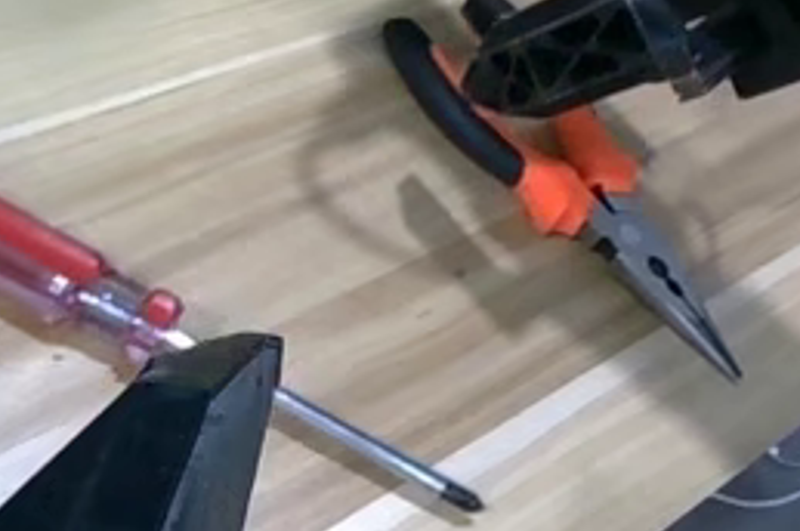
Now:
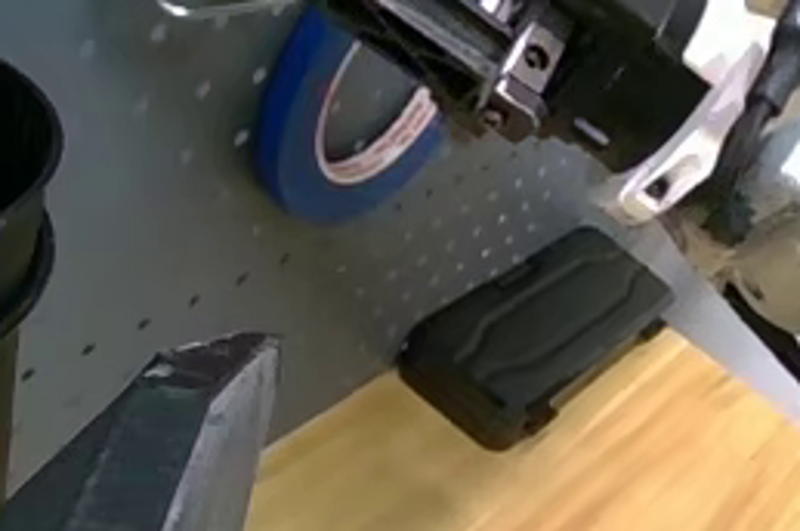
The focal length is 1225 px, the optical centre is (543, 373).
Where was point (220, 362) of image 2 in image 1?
on the gripper
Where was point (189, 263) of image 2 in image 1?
out of view
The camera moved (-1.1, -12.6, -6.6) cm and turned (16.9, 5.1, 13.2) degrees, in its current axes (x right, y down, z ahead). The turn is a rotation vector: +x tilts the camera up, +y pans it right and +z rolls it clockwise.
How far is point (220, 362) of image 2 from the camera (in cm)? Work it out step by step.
In image 1: it moves with the camera, so can't triangulate
Depth by eye ≈ 11.2 cm
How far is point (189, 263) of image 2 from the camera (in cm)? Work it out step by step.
In image 1: out of view, so can't triangulate
Depth by eye ≈ 40.7 cm
